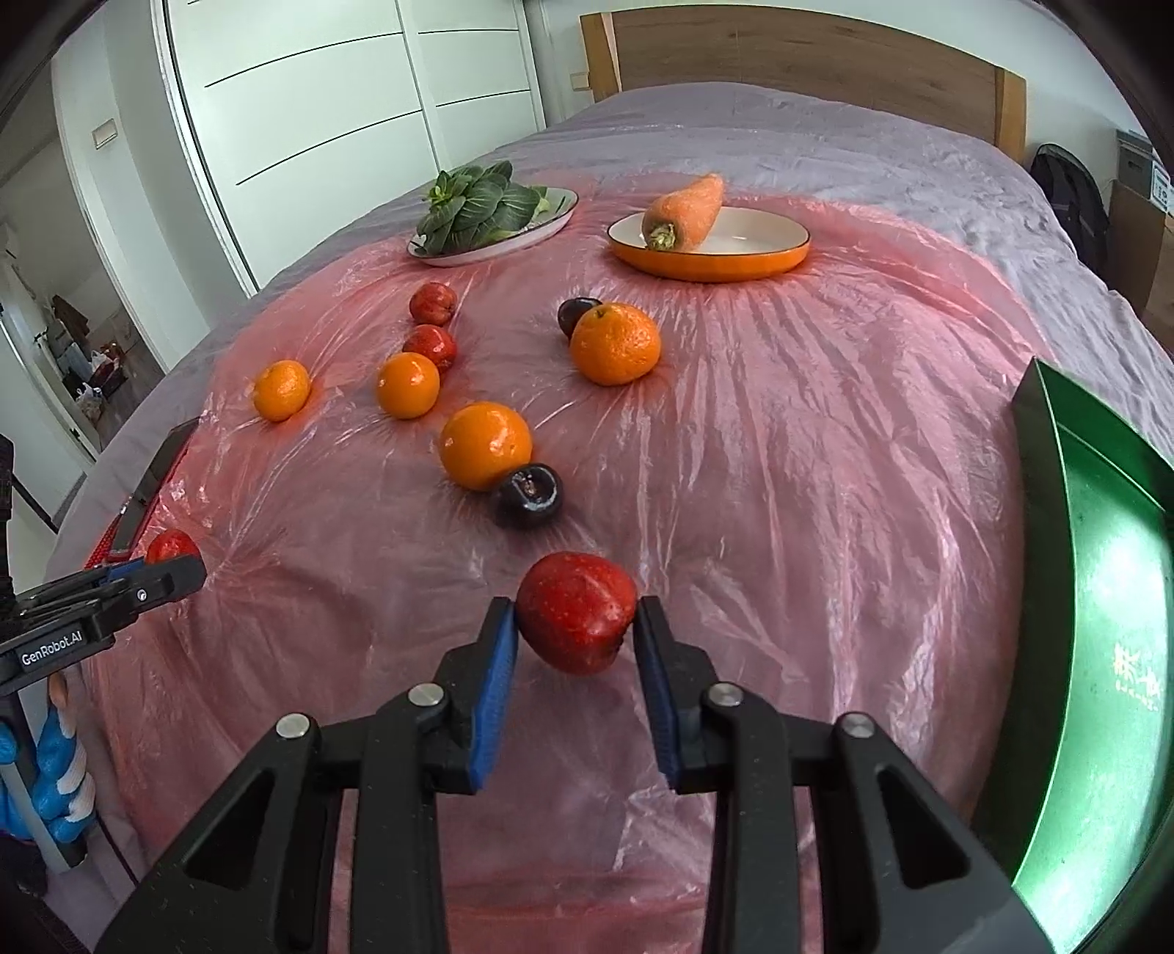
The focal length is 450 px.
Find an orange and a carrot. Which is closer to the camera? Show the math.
Orange: pixel (486, 442), depth ≈ 18.0 cm
Carrot: pixel (682, 216), depth ≈ 28.5 cm
Compare the depths: 18.0 < 28.5
Answer: orange
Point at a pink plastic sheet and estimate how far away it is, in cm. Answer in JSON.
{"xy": [808, 478], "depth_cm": 15.4}
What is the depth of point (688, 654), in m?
0.090
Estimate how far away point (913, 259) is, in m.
0.243
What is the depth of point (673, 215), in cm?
28.4
